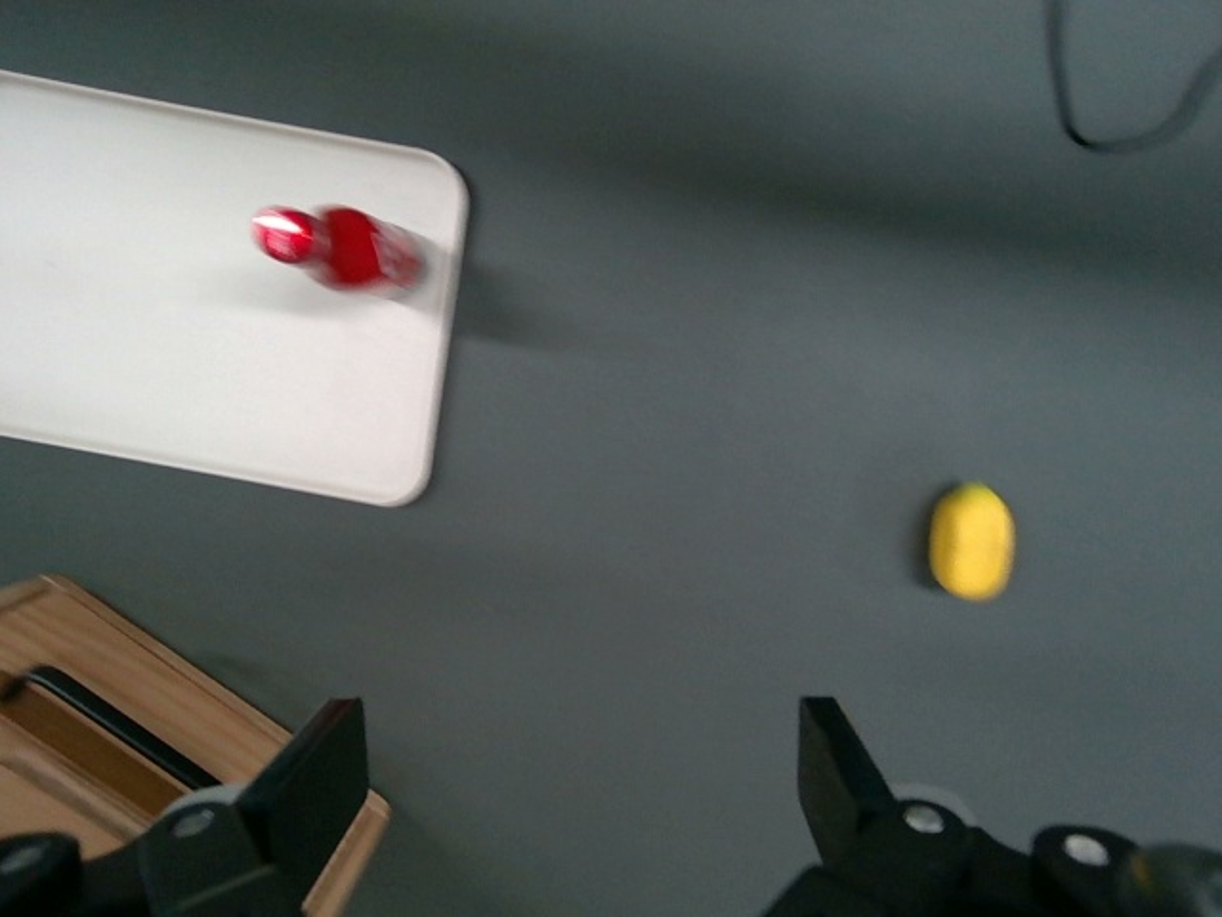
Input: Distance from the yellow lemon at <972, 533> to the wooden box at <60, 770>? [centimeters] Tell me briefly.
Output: About 62.5 cm, straight-line.
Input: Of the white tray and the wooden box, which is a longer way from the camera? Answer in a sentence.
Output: My answer is the white tray.
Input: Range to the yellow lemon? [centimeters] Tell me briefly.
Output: 53.7 cm.
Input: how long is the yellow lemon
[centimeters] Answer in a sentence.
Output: I'd put the yellow lemon at 8.6 cm.
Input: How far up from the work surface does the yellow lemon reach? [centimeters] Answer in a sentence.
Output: It's 4.7 cm tall.
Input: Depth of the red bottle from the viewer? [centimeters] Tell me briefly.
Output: Estimated at 41.6 cm.
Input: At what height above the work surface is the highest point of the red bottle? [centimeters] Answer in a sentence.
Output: Its top is 15.8 cm up.
